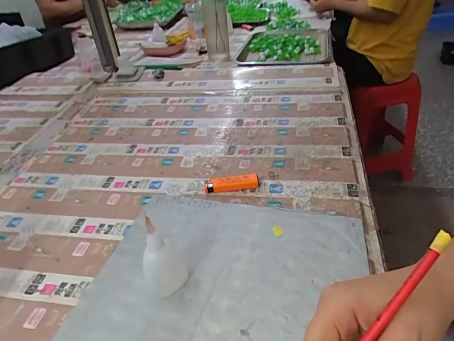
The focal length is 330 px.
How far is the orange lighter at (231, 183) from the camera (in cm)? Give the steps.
Endpoints: (204, 187), (258, 180)
Real size ~ 8.3 cm
Apparent size = sqrt((258 - 204)**2 + (187 - 180)**2) = 54 px
Depth = focal length * real size / apparent size = 330 * 8.3 / 54 = 50.7 cm
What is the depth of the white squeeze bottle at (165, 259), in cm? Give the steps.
Endpoints: (144, 213), (188, 273)
Real size ~ 7.8 cm
Apparent size = sqrt((188 - 144)**2 + (273 - 213)**2) = 74 px
Depth = focal length * real size / apparent size = 330 * 7.8 / 74 = 34.8 cm
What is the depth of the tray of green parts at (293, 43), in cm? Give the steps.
Endpoints: (237, 55), (332, 51)
Real size ~ 28.9 cm
Apparent size = sqrt((332 - 237)**2 + (55 - 51)**2) = 95 px
Depth = focal length * real size / apparent size = 330 * 28.9 / 95 = 100.4 cm
